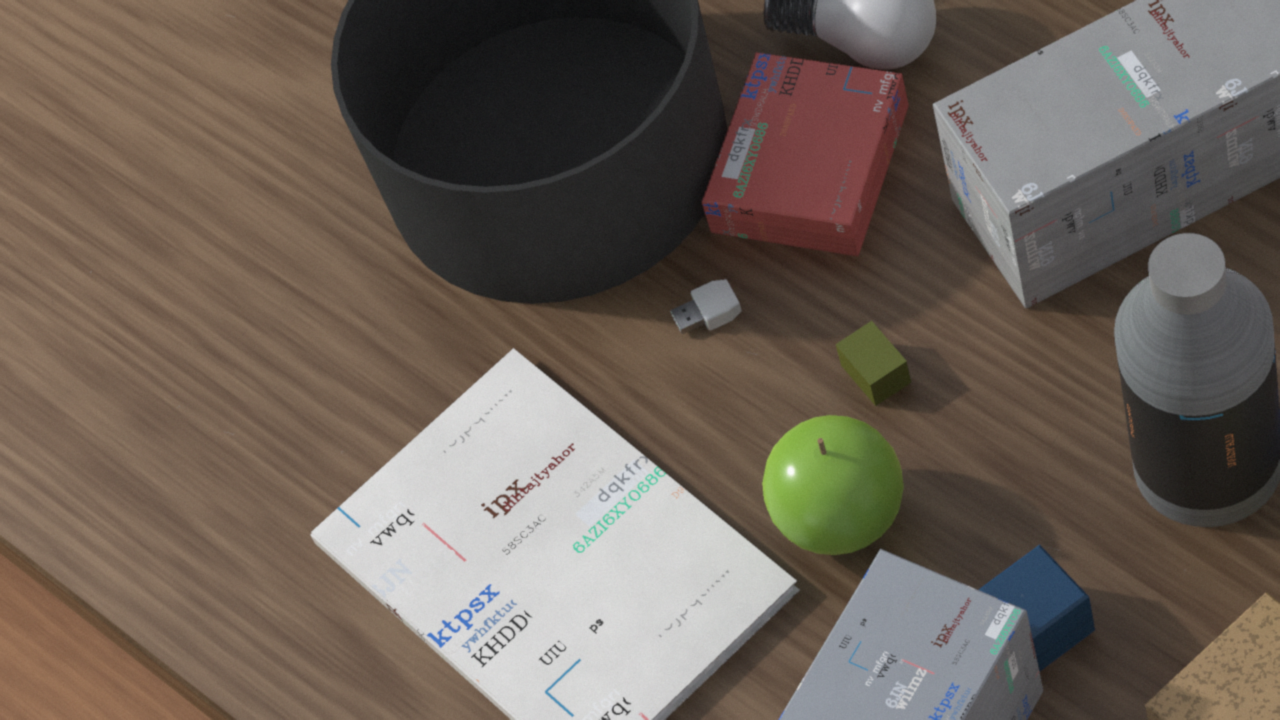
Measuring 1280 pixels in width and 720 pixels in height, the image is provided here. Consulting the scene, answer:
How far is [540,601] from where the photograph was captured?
1.558 m

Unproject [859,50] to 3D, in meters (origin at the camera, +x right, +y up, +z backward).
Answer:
(0.102, 0.143, -1.659)

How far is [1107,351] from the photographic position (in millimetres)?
1581

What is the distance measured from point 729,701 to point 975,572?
4.70 inches

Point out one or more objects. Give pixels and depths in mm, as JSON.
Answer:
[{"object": "bottle", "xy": [1199, 386], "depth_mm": 1434}, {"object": "USB stick", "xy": [707, 307], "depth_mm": 1622}]

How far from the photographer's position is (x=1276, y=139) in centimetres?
158.6

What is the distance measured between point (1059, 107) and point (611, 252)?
215 mm

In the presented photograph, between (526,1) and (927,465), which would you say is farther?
(526,1)

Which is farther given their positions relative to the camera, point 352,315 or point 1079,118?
point 352,315

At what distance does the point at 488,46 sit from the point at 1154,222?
345mm

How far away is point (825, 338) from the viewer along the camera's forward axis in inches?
63.50

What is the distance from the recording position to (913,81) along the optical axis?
1679mm

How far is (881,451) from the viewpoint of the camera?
152.2 centimetres

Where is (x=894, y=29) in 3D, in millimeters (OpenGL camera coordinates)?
(117, 152, -1649)

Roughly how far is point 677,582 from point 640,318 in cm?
14.6

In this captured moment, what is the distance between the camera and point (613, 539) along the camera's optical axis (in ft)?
5.142

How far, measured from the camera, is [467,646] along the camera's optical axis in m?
1.553
